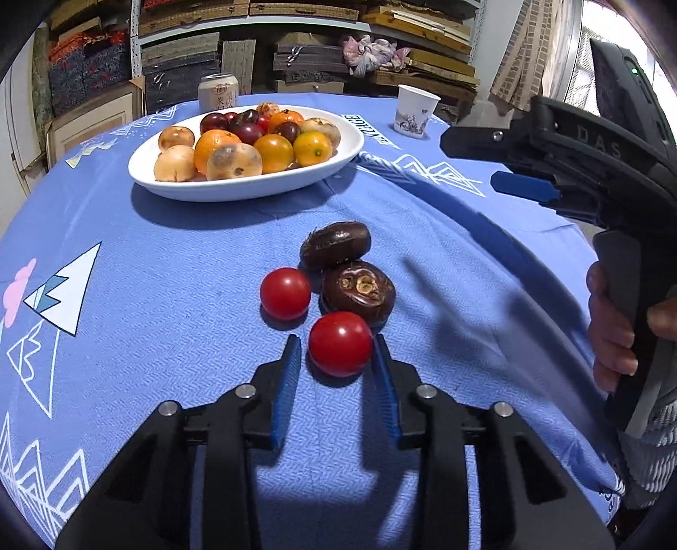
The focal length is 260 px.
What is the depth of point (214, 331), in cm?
12.9
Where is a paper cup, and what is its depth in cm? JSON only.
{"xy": [417, 104], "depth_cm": 33.0}
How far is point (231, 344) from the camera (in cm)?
12.6
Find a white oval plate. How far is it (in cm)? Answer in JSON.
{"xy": [269, 184], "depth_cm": 17.1}
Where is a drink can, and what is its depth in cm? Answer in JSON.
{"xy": [217, 90], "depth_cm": 27.7}
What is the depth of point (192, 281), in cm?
14.7
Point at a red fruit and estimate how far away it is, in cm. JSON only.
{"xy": [339, 340], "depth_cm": 10.8}
